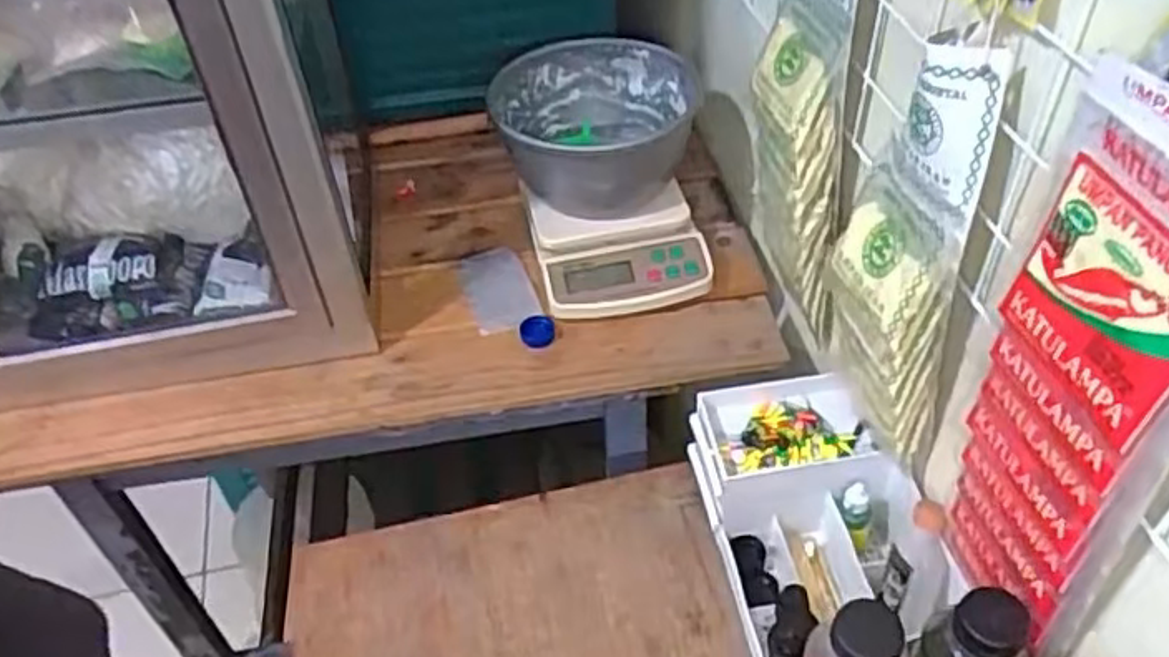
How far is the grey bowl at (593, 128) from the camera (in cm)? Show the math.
Opposite edges: (485, 99), (702, 99)
Real span ≈ 20.7 cm
Apparent span = 702 − 485 = 217 px
Focal length ≈ 940 px
Depth = focal length × real span / apparent span = 940 × 20.7 / 217 = 89.7 cm
